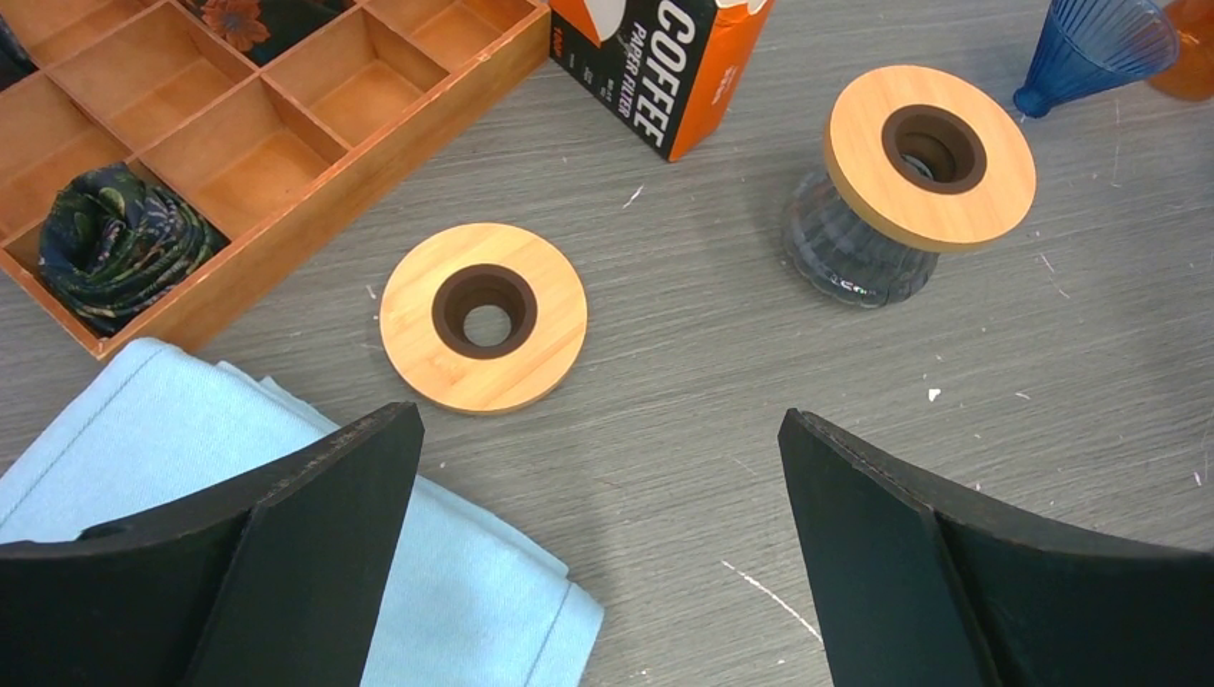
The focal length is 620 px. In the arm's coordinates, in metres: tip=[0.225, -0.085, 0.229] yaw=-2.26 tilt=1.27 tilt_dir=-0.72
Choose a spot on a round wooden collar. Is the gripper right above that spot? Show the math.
Round wooden collar: pixel (478, 265)
Spot straight below the gripper: (558, 528)
Error right in the picture: about -0.054 m
Error up in the picture: about 0.147 m
Picture right, in the arm's axes = (cos(yaw), sin(yaw)) = (cos(-2.26), sin(-2.26)) = (-0.636, -0.772)
Picture up, in the arm's axes = (-sin(yaw), cos(yaw)) = (0.772, -0.636)
Move = error right * picture right + error up * picture up = -0.054 * (-0.636, -0.772) + 0.147 * (0.772, -0.636) = (0.148, -0.052) m
Goal = tip + move = (0.225, -0.085) + (0.148, -0.052) = (0.373, -0.137) m
Distance to move = sqrt(0.148^2 + (-0.052)^2) = 0.157 m
Lined up (within 0.02 m)? 0.157 >= 0.02, so no
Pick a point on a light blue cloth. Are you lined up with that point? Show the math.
Light blue cloth: pixel (175, 422)
Spot straight below the gripper: (558, 528)
Error right in the picture: about -0.185 m
Error up in the picture: about 0.038 m
Picture right, in the arm's axes = (cos(yaw), sin(yaw)) = (cos(-2.26), sin(-2.26)) = (-0.636, -0.772)
Picture up, in the arm's axes = (-sin(yaw), cos(yaw)) = (0.772, -0.636)
Move = error right * picture right + error up * picture up = -0.185 * (-0.636, -0.772) + 0.038 * (0.772, -0.636) = (0.147, 0.119) m
Goal = tip + move = (0.225, -0.085) + (0.147, 0.119) = (0.372, 0.034) m
Distance to move = sqrt(0.147^2 + 0.119^2) = 0.189 m
Lined up (within 0.02 m)? 0.189 >= 0.02, so no
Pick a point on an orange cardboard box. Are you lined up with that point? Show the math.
Orange cardboard box: pixel (654, 53)
Spot straight below the gripper: (558, 528)
Error right in the picture: about 0.046 m
Error up in the picture: about 0.274 m
Picture right, in the arm's axes = (cos(yaw), sin(yaw)) = (cos(-2.26), sin(-2.26)) = (-0.636, -0.772)
Picture up, in the arm's axes = (-sin(yaw), cos(yaw)) = (0.772, -0.636)
Move = error right * picture right + error up * picture up = 0.046 * (-0.636, -0.772) + 0.274 * (0.772, -0.636) = (0.182, -0.210) m
Goal = tip + move = (0.225, -0.085) + (0.182, -0.210) = (0.407, -0.295) m
Distance to move = sqrt(0.182^2 + (-0.210)^2) = 0.278 m
Lined up (within 0.02 m)? 0.278 >= 0.02, so no
